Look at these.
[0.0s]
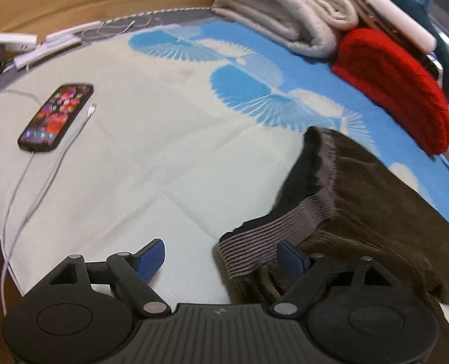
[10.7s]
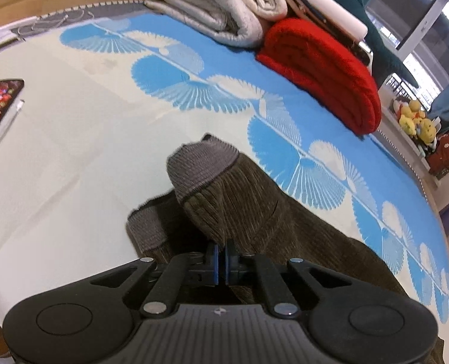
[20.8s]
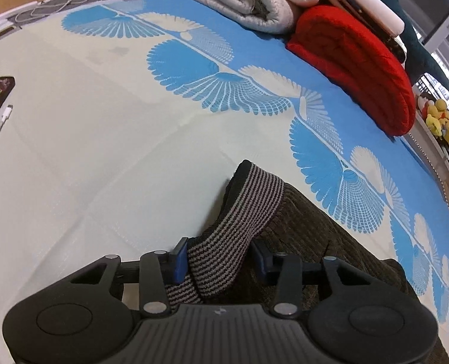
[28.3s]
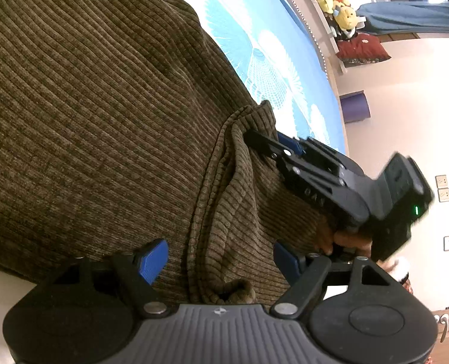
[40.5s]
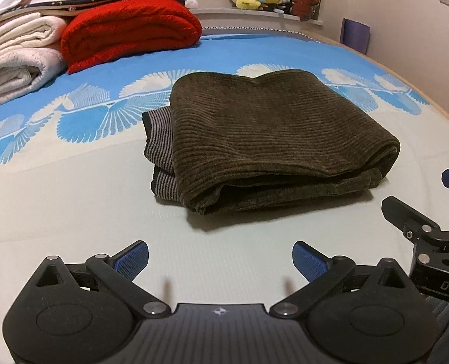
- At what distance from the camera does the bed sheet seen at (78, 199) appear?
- Approx. 25.5 centimetres
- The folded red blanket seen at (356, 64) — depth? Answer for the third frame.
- Approx. 57.8 centimetres
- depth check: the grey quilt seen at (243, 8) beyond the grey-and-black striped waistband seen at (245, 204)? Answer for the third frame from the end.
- Yes
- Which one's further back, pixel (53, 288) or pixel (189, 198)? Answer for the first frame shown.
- Pixel (189, 198)
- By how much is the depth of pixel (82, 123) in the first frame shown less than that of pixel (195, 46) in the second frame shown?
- 33.4 centimetres
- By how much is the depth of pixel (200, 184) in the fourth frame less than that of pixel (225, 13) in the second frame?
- 47.9 centimetres
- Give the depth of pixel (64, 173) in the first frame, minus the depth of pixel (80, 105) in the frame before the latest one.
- 12.4 centimetres
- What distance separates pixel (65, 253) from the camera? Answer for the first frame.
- Approx. 18.0 centimetres
